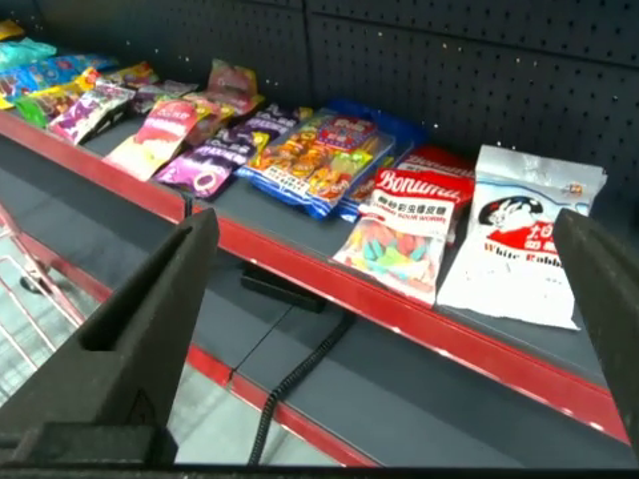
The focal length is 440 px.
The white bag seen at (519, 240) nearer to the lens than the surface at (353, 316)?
yep
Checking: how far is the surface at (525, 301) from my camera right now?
44.3 cm or so.
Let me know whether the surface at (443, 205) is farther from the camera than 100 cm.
nope
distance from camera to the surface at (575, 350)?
Close to 41.4 cm.
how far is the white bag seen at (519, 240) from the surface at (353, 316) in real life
About 51.7 cm apart.
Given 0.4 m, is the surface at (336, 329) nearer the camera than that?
nope
